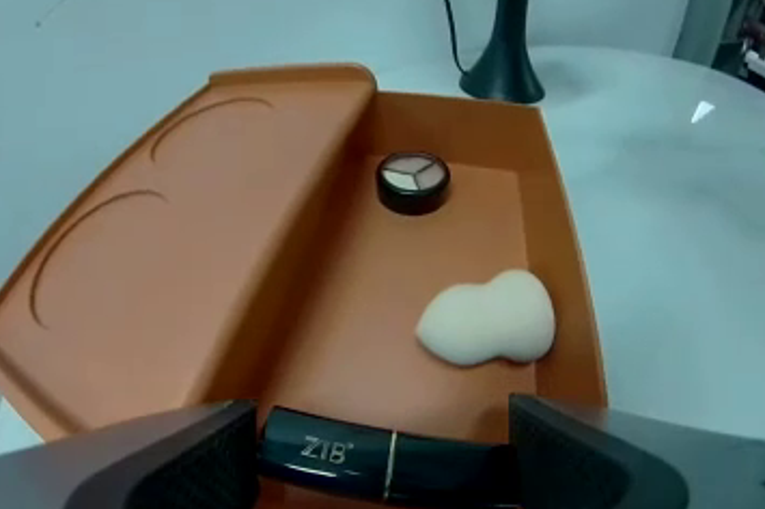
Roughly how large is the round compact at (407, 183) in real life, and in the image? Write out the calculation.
Actual span ≈ 4.5 cm
Opposite edges: (378, 183), (447, 183)
Span in pixels = 447 - 378 = 69 px
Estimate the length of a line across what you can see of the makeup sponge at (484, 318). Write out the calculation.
Actual span ≈ 3.3 cm
Opposite edges: (482, 285), (488, 358)
Span in pixels = √((488 - 482)² + (358 - 285)²) = 73 px
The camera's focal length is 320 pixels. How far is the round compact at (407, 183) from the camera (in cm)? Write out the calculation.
Depth = focal length · actual span / span in pixels = 320 · 4.5 / 69 = 20.9 cm
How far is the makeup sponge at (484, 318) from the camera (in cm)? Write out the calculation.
Depth = focal length · actual span / span in pixels = 320 · 3.3 / 73 = 14.5 cm
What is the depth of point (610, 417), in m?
0.07
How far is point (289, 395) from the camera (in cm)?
13.9
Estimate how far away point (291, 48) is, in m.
0.32
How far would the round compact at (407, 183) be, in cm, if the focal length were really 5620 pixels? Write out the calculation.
Depth = focal length · actual span / span in pixels = 5620 · 4.5 / 69 = 366.5 cm
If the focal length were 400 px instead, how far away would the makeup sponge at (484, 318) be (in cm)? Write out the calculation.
Depth = focal length · actual span / span in pixels = 400 · 3.3 / 73 = 18.1 cm
